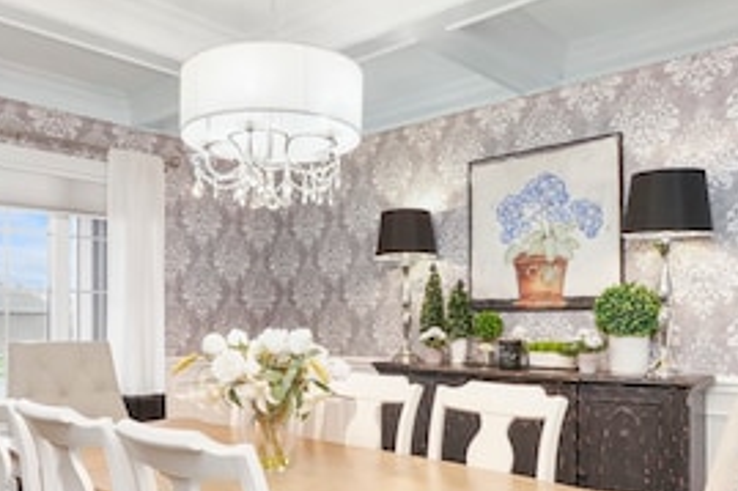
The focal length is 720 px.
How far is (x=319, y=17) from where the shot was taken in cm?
339

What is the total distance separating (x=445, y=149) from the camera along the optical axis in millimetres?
4398

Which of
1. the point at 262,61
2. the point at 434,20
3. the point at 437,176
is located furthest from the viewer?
the point at 437,176

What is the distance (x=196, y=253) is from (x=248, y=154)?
7.83ft

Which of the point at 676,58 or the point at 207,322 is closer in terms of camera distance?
the point at 676,58

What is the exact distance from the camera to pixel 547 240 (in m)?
3.86

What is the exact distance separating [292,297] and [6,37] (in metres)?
2.36

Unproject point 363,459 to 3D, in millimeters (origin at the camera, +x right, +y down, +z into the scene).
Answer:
(-25, 758, 2466)

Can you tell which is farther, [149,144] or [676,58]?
[149,144]

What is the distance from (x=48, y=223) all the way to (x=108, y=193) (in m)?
0.40

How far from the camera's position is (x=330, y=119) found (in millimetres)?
2408

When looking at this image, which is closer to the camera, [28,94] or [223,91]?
[223,91]

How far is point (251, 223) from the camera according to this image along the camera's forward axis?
202 inches

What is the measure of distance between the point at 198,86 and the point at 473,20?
1257 mm

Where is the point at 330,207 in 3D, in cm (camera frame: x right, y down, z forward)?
(-27, -24, 491)

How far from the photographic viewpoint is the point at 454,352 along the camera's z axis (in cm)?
394

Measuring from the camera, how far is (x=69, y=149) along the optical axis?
14.0 ft

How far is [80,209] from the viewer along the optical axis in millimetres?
4327

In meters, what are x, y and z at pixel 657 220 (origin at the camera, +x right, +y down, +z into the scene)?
(1.23, -0.09, 3.21)

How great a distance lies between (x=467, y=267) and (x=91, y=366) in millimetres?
2130

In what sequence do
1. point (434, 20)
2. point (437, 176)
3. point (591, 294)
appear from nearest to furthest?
point (434, 20) < point (591, 294) < point (437, 176)

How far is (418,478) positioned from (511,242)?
2071 millimetres

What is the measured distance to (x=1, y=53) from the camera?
3.85 metres
